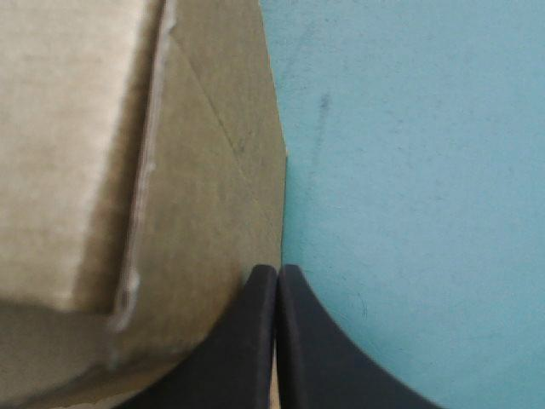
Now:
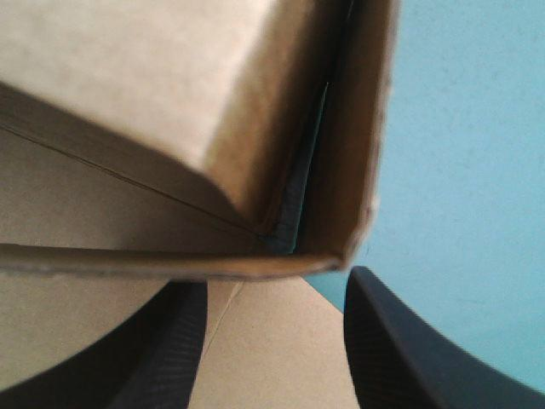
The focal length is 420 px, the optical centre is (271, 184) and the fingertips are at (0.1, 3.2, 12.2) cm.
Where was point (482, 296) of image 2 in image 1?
[497, 329]
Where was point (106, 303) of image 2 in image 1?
out of view
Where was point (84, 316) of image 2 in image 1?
out of view
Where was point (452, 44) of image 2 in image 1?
[389, 87]
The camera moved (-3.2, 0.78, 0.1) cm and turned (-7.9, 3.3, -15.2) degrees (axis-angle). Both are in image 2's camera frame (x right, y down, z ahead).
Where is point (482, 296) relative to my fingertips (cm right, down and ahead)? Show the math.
Match in image 1: (497, 329)
Lens distortion: small
With the camera's turn undone = (497, 329) rotated by (7.9, -3.3, 15.2) degrees = (423, 311)
Disparity in x = 423 - 482 = -59 px
Pixels from centre = 423 - 271 = 152 px
Depth = (focal length × move right - pixels from centre × move ahead) / disparity = (420 × (-3.2) - 152 × 0.1) / (-59) = (-1344 - 15.2) / (-59) = -1359.2 / (-59) = 23.0 cm
Right of the camera = (x - centre x) × depth / focal length = (482 - 271) × 23.0 / 420 = 11.6 cm
Down from the camera = (y - centre y) × depth / focal length = (296 - 184) × 23.0 / 420 = 6.1 cm
From the fingertips = (right, down, depth) - fingertips = (11.6, 6.1, 23.0) - (0.1, 3.2, 12.2) = (11.5, 2.9, 10.8) cm
Is that point where the fingertips would close? no
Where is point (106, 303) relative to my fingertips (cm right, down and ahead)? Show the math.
Match in image 1: out of view, so can't triangulate
Depth ≈ 22.5 cm
Right of the camera ≈ -8.7 cm
Down from the camera ≈ 6.3 cm
From the fingertips = (right, down, depth) - fingertips = (-8.7, 6.3, 22.5) - (0.1, 3.2, 12.2) = (-8.8, 3.1, 10.3) cm
Is that point where the fingertips would close? no
